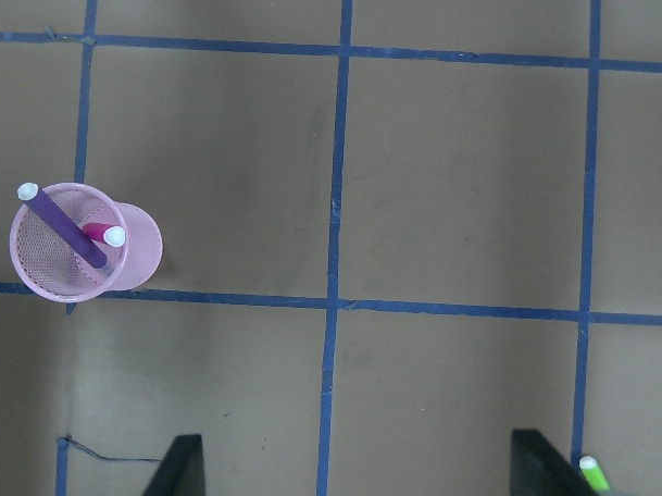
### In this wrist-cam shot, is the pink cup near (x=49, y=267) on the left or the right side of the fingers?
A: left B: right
A: left

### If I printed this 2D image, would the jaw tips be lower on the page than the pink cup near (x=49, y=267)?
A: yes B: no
A: yes

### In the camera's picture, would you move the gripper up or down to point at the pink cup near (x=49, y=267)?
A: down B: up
B: up

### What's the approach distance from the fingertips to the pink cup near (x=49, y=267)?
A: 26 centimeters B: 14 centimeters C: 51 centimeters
A: 26 centimeters

